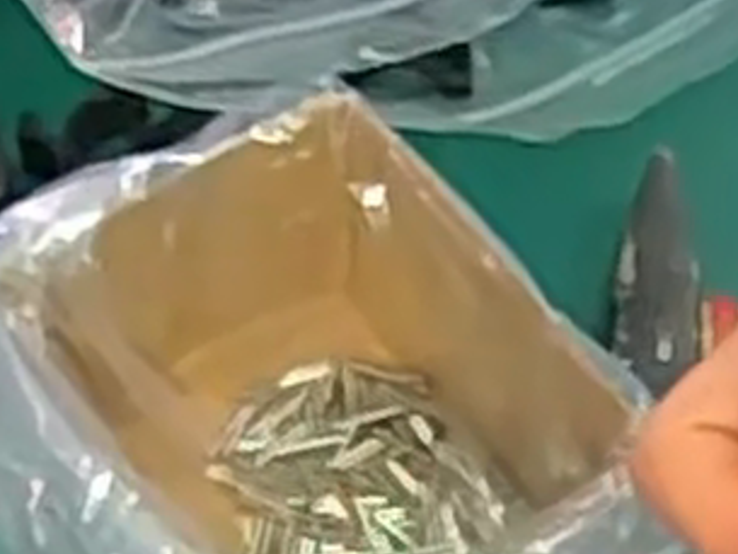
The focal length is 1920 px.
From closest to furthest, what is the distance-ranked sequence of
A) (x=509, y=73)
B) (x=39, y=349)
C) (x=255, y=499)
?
1. (x=39, y=349)
2. (x=255, y=499)
3. (x=509, y=73)

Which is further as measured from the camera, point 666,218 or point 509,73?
point 509,73

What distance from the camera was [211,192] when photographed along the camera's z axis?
419 mm

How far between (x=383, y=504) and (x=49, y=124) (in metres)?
0.140

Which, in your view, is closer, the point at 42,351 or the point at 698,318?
the point at 42,351

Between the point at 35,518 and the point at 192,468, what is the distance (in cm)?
7.0

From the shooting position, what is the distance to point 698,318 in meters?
0.448

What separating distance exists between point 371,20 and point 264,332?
82 mm

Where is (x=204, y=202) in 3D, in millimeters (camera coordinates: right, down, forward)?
(-36, -16, 420)

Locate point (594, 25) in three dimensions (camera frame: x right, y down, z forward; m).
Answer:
(0.062, -0.070, 0.531)

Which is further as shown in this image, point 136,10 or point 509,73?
point 509,73

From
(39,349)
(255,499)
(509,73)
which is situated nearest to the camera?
(39,349)

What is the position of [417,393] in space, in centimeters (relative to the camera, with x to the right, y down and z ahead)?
(1.1, 2.7, 44.8)

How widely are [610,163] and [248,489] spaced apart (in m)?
0.134

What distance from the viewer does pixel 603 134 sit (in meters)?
0.500

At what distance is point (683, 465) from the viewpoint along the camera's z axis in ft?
0.849

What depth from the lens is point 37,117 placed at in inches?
19.54

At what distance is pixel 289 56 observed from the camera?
0.463 metres

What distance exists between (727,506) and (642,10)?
11.82 inches

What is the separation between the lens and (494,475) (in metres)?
0.432

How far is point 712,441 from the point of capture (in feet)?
0.852

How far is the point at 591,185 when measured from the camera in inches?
19.52

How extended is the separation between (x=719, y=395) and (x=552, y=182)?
0.763ft
